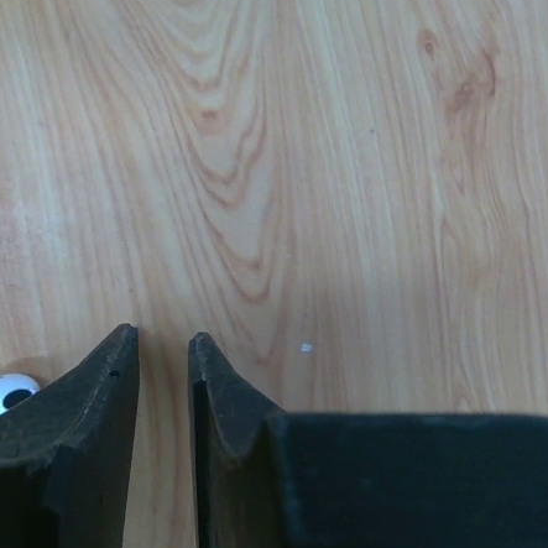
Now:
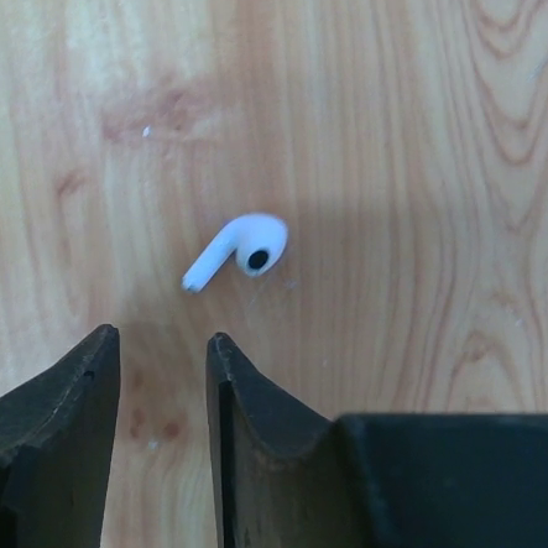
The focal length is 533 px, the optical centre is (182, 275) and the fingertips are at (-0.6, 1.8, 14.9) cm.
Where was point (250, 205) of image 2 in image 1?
[1, 358]
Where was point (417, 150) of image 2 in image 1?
[161, 293]
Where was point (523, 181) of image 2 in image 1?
[264, 315]
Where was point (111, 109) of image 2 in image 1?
out of view
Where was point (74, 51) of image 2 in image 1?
out of view
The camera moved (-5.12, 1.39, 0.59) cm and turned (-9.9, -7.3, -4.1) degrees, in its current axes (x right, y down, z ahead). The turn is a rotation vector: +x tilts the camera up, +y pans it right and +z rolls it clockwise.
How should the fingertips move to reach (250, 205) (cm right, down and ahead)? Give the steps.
In image 1: (1, 358)
Lens distortion: small
With the camera's turn undone = (1, 358) rotated by (9.9, 7.3, 4.1) degrees = (73, 254)
Parallax in x = 73 - 250 = -177 px
Pixels from centre = 73 - 182 = -109 px
Depth = (focal length * move right - pixels from centre * move ahead) / parallax = (533 * (-5.12) - (-109) * 0.59) / (-177) = (-2728.96 - (-64.31)) / (-177) = -2664.65 / (-177) = 15.1 cm
Right of the camera = (x - centre x) * depth / focal length = (250 - 182) * 15.1 / 533 = 1.9 cm
Down from the camera = (y - centre y) * depth / focal length = (205 - 275) * 15.1 / 533 = -2.0 cm
From the fingertips = (right, down, depth) - fingertips = (1.9, -2.0, 15.1) - (-0.6, 1.8, 14.9) = (2.5, -3.8, 0.2) cm
Would the fingertips close on that exact spot? no
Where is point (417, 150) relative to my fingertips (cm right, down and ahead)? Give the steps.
In image 1: (161, 293)
Lens distortion: small
With the camera's turn undone = (161, 293) rotated by (9.9, 7.3, 4.1) degrees = (231, 201)
Parallax in x = 231 - 417 = -186 px
Pixels from centre = 231 - 182 = 49 px
Depth = (focal length * move right - pixels from centre * move ahead) / parallax = (533 * (-5.12) - 49 * 0.59) / (-186) = (-2728.96 - 28.91) / (-186) = -2757.87 / (-186) = 14.8 cm
Right of the camera = (x - centre x) * depth / focal length = (417 - 182) * 14.8 / 533 = 6.5 cm
Down from the camera = (y - centre y) * depth / focal length = (150 - 275) * 14.8 / 533 = -3.5 cm
From the fingertips = (right, down, depth) - fingertips = (6.5, -3.5, 14.8) - (-0.6, 1.8, 14.9) = (7.1, -5.3, -0.1) cm
Would the fingertips close on that exact spot? no
